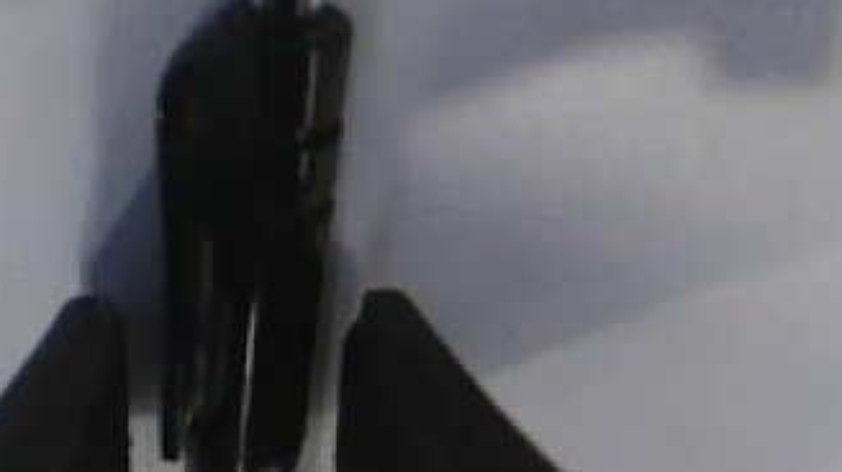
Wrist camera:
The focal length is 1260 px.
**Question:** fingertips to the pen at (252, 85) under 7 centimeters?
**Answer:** Yes

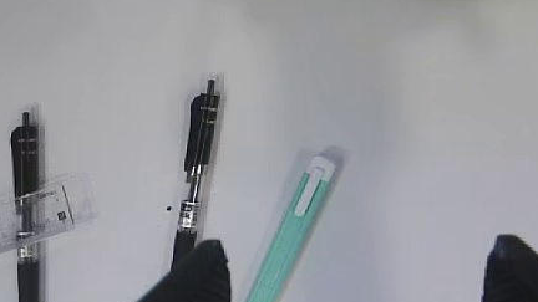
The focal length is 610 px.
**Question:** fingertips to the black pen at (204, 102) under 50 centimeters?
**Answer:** Yes

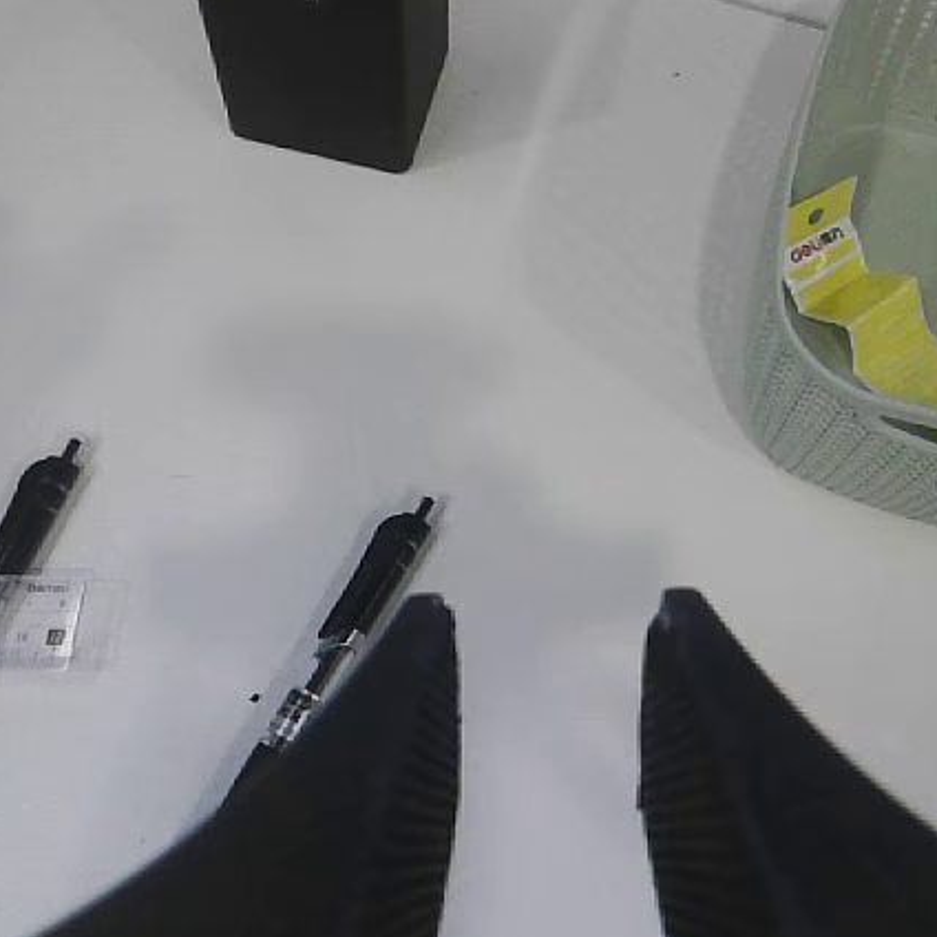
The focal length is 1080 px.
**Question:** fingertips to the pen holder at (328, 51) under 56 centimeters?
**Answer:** Yes

